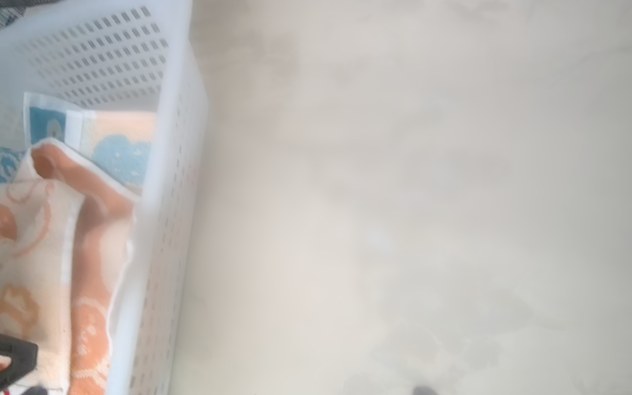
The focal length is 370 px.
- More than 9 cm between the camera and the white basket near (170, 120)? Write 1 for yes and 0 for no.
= 1
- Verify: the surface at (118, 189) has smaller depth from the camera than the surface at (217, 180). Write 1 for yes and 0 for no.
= 1
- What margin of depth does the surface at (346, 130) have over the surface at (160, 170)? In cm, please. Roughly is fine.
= 9
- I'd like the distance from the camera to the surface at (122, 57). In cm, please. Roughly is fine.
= 30
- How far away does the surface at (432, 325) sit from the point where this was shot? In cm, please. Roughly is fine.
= 25
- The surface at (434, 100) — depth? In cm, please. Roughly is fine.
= 29
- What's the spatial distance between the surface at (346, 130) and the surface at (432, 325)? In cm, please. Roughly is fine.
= 14
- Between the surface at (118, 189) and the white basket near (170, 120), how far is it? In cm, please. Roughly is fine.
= 8
